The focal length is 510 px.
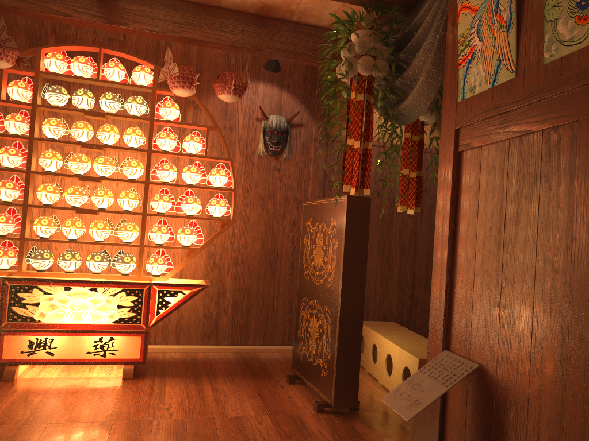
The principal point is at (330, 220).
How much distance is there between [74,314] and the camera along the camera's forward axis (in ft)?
10.7

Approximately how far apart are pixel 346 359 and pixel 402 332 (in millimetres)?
1063

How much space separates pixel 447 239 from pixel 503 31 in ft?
2.78

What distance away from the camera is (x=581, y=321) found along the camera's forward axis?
4.81 feet

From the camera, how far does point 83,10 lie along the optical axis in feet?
10.6

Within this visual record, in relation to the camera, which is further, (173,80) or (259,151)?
(259,151)

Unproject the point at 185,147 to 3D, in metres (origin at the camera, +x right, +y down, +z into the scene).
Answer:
(-1.03, -0.52, 3.62)

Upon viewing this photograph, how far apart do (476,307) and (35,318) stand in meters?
2.73

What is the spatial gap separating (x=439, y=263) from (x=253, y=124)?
263 centimetres

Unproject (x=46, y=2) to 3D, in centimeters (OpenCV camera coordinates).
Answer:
(-177, -137, 318)

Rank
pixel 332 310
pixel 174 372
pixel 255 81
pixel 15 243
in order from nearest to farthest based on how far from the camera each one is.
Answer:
1. pixel 332 310
2. pixel 174 372
3. pixel 15 243
4. pixel 255 81

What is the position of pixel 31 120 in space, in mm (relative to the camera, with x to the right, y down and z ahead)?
(-1949, -655, 3317)

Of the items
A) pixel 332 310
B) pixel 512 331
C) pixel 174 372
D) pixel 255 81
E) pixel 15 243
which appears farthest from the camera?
pixel 255 81

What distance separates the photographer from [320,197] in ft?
14.9

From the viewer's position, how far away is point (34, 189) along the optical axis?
3.88 metres

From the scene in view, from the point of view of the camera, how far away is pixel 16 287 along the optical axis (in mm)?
3170

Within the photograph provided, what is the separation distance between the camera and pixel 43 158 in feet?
10.9

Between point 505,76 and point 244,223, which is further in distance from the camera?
point 244,223

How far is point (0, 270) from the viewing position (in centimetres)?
329

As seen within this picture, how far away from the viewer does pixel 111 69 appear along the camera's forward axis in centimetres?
345

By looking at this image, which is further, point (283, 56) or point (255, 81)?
point (255, 81)

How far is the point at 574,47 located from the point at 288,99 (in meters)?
3.17

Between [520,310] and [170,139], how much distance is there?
8.82 feet
